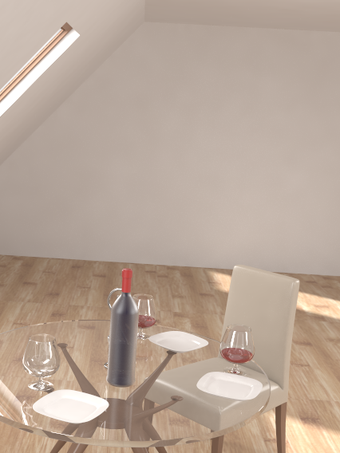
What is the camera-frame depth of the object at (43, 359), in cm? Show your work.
Opposite edges: (41, 333), (41, 391)
Actual span across the view: about 20.7 cm
Span in pixels = 391 - 333 = 58 px
Focal length: about 710 px
Distance from the camera = focal length * actual span / span in pixels = 710 * 20.7 / 58 = 253.4 cm
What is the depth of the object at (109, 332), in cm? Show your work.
Opposite edges: (118, 287), (104, 367)
Actual span across the view: about 31.5 cm
Span in pixels = sqrt((118 - 104)^2 + (367 - 287)^2) = 81 px
Distance from the camera = focal length * actual span / span in pixels = 710 * 31.5 / 81 = 276.1 cm
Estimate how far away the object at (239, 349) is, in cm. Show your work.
Opposite edges: (237, 324), (238, 374)
Actual span across the view: about 19.6 cm
Span in pixels = sqrt((238 - 237)^2 + (374 - 324)^2) = 50 px
Distance from the camera = focal length * actual span / span in pixels = 710 * 19.6 / 50 = 278.3 cm
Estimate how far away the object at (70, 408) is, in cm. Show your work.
Opposite edges: (32, 408), (108, 403)
Actual span across the view: about 25.5 cm
Span in pixels = sqrt((108 - 32)^2 + (408 - 403)^2) = 76 px
Distance from the camera = focal length * actual span / span in pixels = 710 * 25.5 / 76 = 238.2 cm
